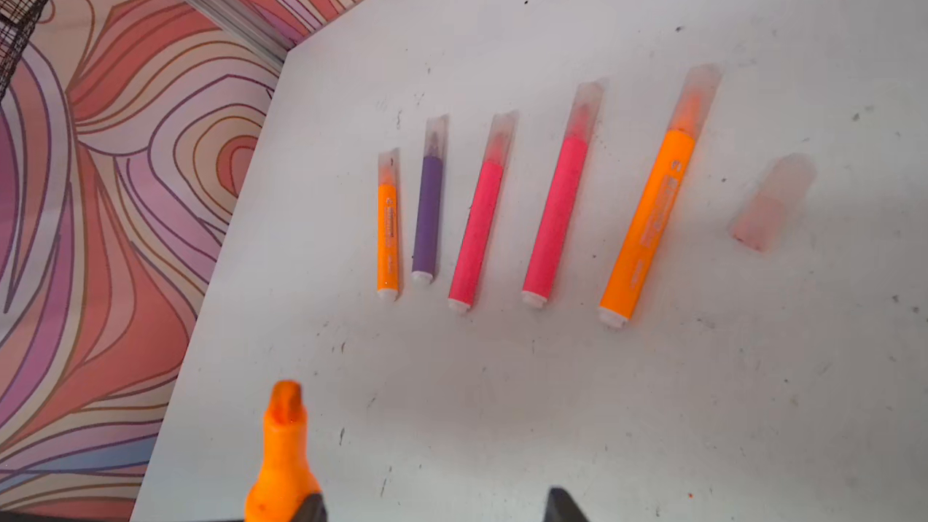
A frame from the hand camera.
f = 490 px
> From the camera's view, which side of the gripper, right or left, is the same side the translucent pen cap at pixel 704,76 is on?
right
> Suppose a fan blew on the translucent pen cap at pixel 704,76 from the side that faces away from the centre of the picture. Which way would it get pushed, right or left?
left
